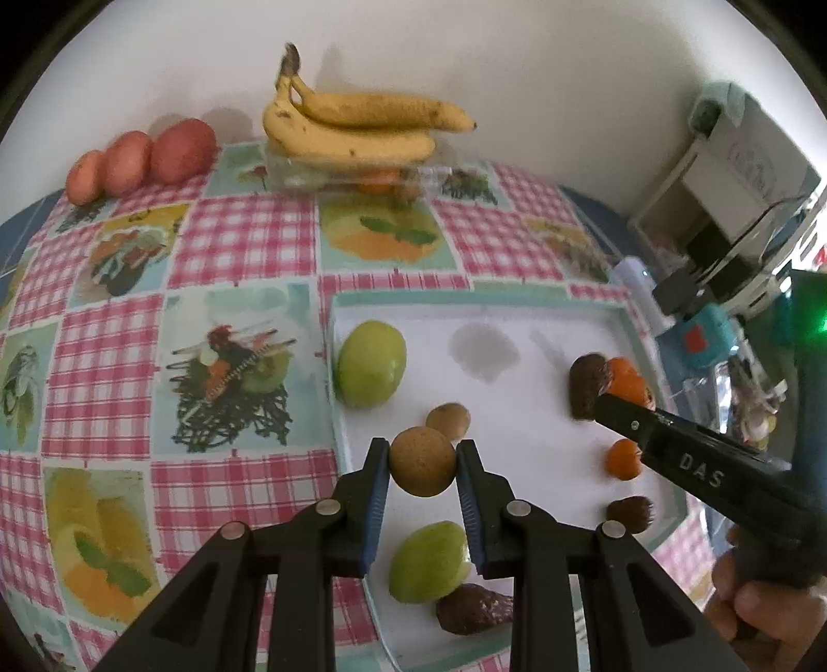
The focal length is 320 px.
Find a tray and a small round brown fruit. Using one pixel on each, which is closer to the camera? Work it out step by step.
Tray: at (526, 437), depth ≈ 21.5 cm
Small round brown fruit: at (420, 458), depth ≈ 10.6 cm
Comparison: 10.6 < 21.5
Answer: small round brown fruit
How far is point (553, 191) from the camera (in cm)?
41.9
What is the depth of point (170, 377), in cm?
16.2
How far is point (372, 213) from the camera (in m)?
0.272
